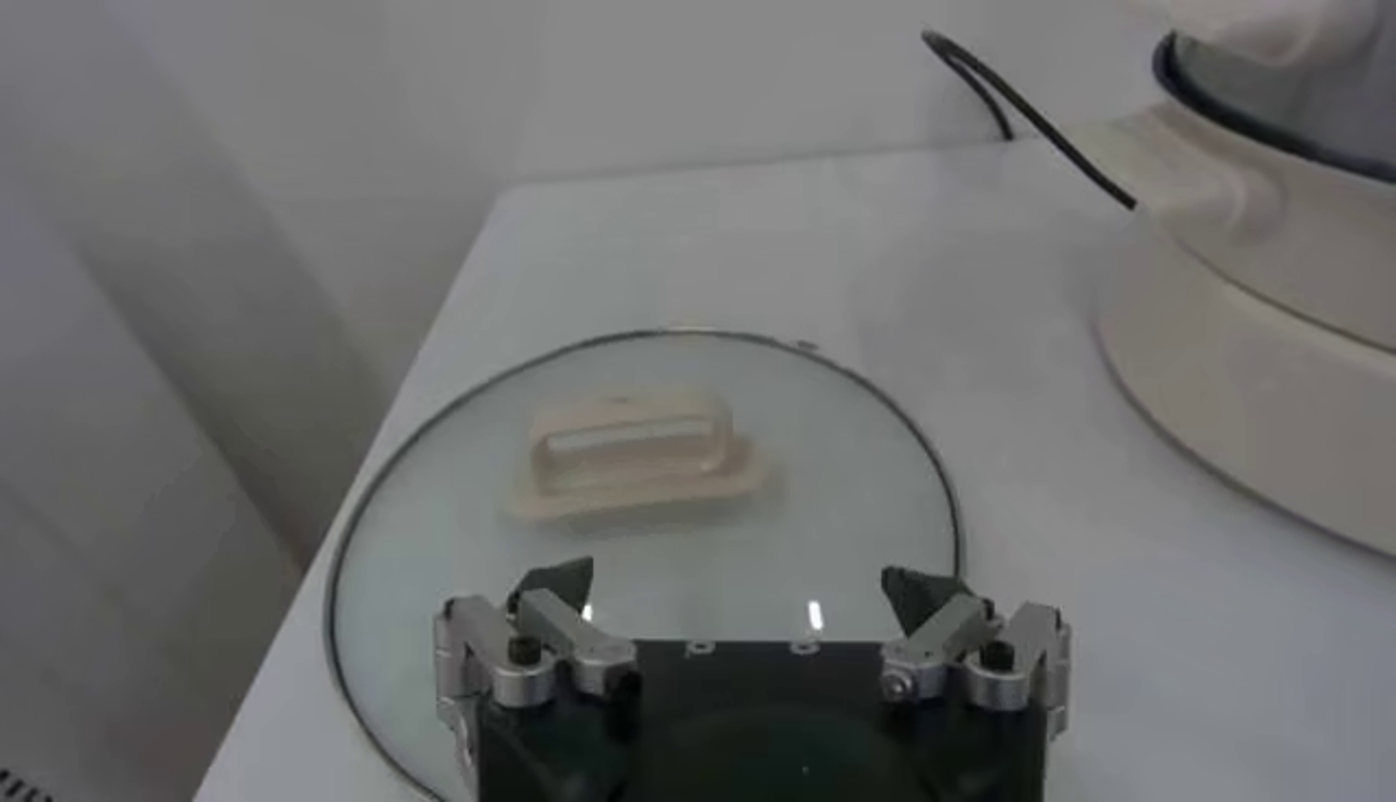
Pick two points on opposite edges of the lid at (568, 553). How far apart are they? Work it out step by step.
Actual size ≈ 28.9 cm
Edge pixels: (328, 644), (911, 424)
Size in the image = √((911 - 328)² + (644 - 424)²) = 623 px
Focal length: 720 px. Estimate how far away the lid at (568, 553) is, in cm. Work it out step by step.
Depth = focal length · actual size / size in the image = 720 · 28.9 / 623 = 33.4 cm
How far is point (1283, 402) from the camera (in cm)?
29.3
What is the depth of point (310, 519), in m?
0.918
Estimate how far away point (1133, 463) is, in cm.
34.7
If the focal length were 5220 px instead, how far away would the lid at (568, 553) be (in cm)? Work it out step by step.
Depth = focal length · actual size / size in the image = 5220 · 28.9 / 623 = 242.1 cm
